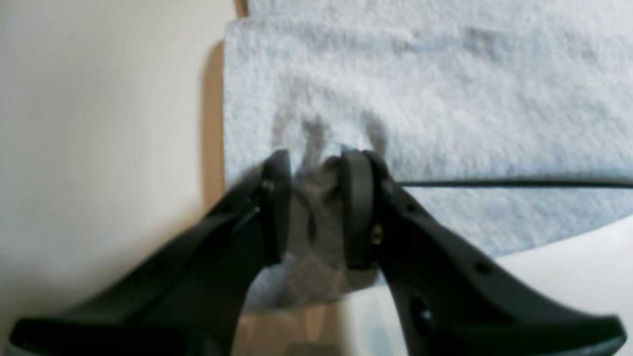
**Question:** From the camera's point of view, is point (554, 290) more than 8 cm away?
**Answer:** Yes.

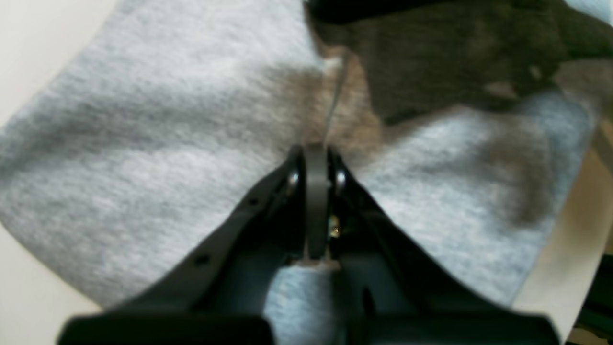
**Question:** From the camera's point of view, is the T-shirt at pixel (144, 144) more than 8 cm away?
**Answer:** Yes.

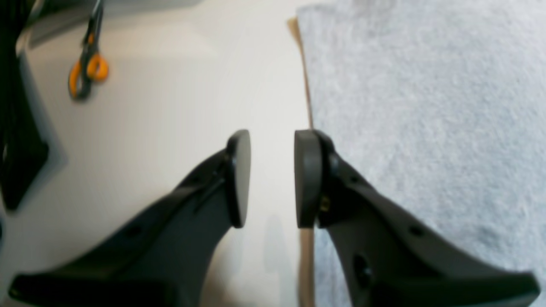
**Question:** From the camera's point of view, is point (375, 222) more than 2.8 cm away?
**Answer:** Yes.

